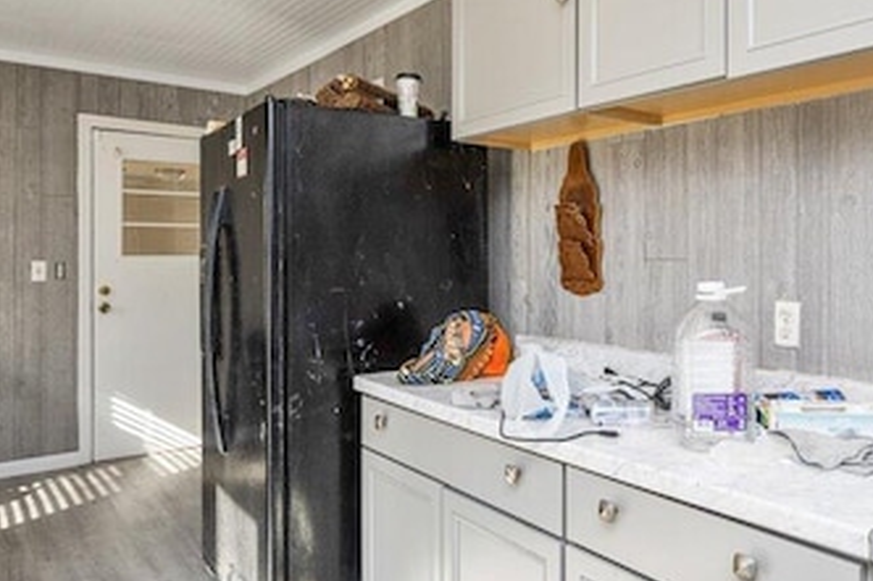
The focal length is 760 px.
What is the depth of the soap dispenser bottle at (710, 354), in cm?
163.9
